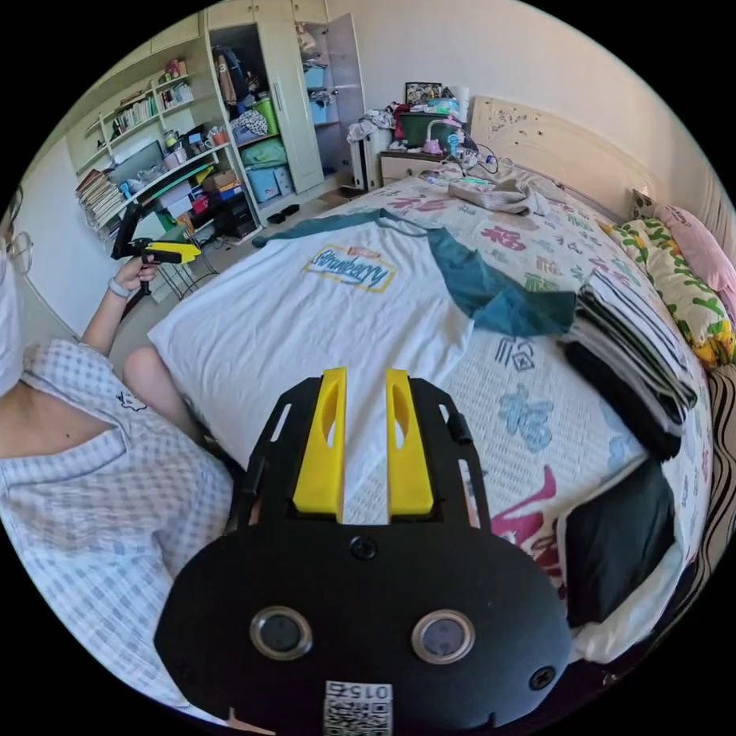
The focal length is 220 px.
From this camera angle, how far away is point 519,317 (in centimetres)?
26.4

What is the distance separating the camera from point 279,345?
0.968 ft

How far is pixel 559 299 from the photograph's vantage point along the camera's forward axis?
0.252m

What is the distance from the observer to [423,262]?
14.06 inches

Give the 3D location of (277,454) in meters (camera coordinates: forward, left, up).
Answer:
(0.071, 0.032, -0.030)

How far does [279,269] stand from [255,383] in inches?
9.93

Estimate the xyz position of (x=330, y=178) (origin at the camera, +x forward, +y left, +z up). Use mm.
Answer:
(1683, 355, 1815)

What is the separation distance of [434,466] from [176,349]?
17.45 inches

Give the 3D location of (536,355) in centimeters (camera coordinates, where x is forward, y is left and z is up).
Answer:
(24.9, -22.4, 1.8)

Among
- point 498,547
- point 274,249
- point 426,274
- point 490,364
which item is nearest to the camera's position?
point 498,547

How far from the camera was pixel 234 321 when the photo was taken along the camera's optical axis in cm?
32.9

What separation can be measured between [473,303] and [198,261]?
6.882 feet

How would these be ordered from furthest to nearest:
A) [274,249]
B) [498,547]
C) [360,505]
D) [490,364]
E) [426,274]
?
[274,249] > [426,274] > [490,364] > [360,505] > [498,547]

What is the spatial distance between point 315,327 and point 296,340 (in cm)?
3.3

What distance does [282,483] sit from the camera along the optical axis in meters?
0.062

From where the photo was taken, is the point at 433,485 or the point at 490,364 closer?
the point at 433,485

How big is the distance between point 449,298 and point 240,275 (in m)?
0.393

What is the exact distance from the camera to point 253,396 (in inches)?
10.20

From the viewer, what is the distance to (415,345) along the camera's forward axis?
27.4cm

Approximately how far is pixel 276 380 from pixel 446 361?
0.694ft

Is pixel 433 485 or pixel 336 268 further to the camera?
pixel 336 268

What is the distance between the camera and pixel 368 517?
0.599 ft

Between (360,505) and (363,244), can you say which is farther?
(363,244)
